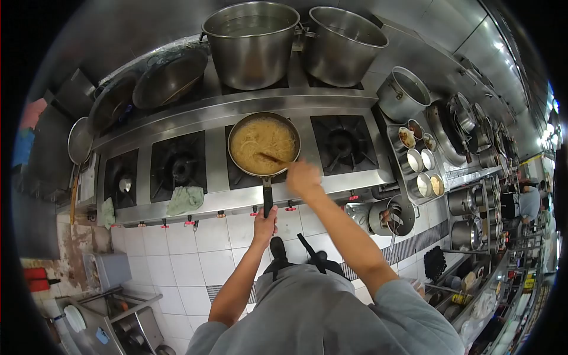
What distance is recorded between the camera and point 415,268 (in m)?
1.476

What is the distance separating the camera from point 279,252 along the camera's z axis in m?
1.353

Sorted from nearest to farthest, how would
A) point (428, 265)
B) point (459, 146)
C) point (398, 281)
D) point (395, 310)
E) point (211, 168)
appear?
1. point (395, 310)
2. point (398, 281)
3. point (211, 168)
4. point (459, 146)
5. point (428, 265)

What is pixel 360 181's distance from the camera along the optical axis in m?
0.789

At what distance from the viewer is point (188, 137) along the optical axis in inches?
29.19

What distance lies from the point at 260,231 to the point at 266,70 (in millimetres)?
639

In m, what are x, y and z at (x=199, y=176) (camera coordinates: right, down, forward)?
(-0.386, -0.058, 0.713)

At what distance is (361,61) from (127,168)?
1286 millimetres

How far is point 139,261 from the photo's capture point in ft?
3.794

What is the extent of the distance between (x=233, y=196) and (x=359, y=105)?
30.48 inches

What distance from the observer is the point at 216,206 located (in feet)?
2.354

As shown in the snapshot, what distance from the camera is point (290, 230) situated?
1.434m

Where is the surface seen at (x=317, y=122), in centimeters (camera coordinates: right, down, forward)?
(13.1, -31.8, 82.2)

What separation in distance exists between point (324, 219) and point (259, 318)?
10.02 inches

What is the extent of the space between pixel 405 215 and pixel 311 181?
96.3cm

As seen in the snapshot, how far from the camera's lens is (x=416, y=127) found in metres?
0.780

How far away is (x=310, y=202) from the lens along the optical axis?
0.419m

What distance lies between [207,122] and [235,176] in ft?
1.240

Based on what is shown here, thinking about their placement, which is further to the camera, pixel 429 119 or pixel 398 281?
pixel 429 119

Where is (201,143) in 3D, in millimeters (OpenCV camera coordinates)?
(-398, -208, 736)

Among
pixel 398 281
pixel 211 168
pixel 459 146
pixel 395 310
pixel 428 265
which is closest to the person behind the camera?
pixel 395 310

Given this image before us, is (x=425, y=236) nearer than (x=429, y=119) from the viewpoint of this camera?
No

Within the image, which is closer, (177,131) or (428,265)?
(177,131)
